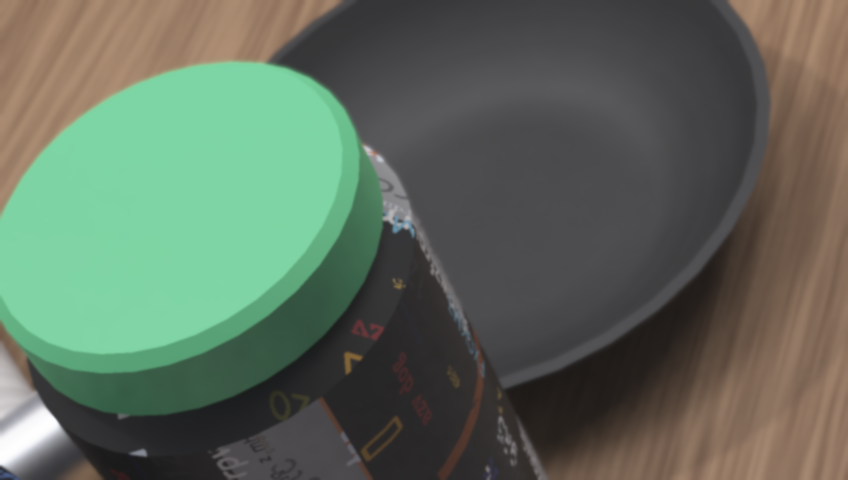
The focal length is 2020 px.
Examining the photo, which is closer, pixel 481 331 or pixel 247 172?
pixel 247 172

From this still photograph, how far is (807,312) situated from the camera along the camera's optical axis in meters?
0.43

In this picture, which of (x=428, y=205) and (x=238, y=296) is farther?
(x=428, y=205)

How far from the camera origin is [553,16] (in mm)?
497

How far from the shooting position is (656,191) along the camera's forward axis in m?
0.46

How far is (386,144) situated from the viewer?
501 mm

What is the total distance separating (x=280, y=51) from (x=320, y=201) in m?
0.21

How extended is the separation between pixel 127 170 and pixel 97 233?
0.01 metres

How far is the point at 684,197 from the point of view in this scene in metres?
0.46

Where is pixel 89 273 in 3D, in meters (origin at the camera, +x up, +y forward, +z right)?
(-0.005, 0.304, -0.050)

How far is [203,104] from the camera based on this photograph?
1.051ft

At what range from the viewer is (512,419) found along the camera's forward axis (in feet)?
1.17

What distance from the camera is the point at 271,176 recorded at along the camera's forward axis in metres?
0.30

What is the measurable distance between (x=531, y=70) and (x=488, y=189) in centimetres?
3.6

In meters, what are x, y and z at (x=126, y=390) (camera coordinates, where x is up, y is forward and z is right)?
(-0.022, 0.295, -0.044)

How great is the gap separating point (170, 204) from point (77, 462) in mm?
157

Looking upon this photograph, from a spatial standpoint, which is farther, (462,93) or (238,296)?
(462,93)
